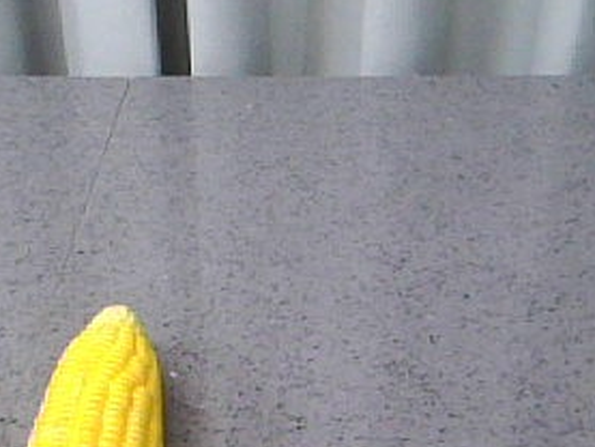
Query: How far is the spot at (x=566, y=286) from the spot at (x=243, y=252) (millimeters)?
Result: My estimate is 153 millimeters.
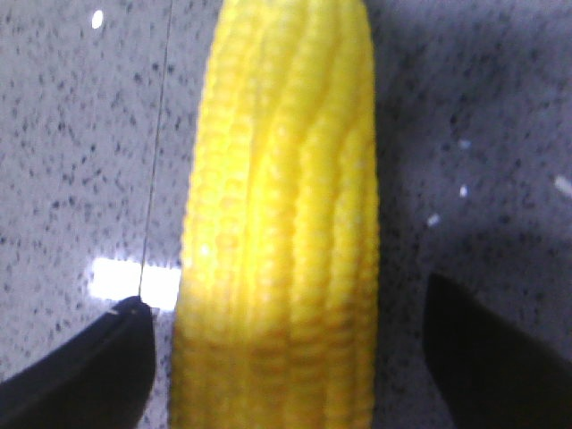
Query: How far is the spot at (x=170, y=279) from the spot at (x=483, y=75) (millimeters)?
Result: My estimate is 115 millimeters.
